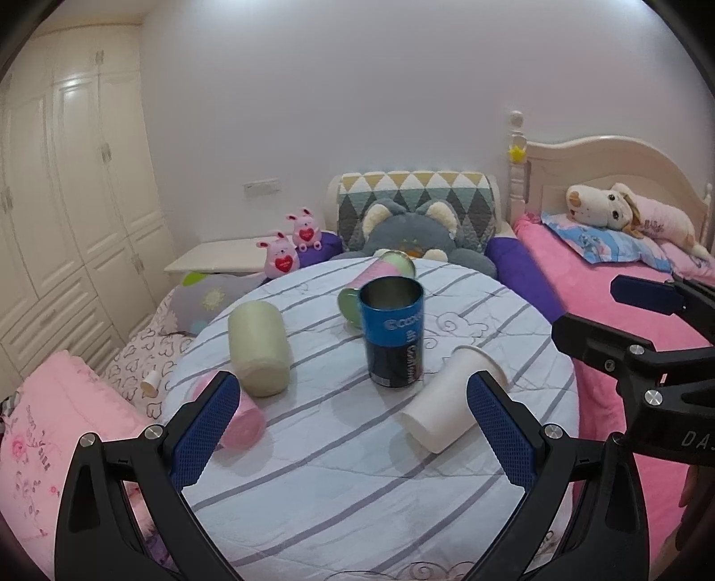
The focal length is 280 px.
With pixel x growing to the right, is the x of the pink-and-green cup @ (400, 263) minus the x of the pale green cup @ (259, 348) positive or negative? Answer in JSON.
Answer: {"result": "positive"}
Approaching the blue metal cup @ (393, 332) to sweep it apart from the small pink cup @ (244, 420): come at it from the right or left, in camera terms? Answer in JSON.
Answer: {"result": "left"}
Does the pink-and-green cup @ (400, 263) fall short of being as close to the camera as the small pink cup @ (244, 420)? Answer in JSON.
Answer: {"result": "yes"}
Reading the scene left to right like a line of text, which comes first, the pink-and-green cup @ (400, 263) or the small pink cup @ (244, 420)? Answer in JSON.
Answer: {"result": "the small pink cup"}
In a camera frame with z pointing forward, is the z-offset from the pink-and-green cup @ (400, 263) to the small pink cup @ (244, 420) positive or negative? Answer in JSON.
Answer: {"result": "negative"}
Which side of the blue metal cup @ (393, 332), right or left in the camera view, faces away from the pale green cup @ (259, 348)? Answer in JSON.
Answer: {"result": "right"}
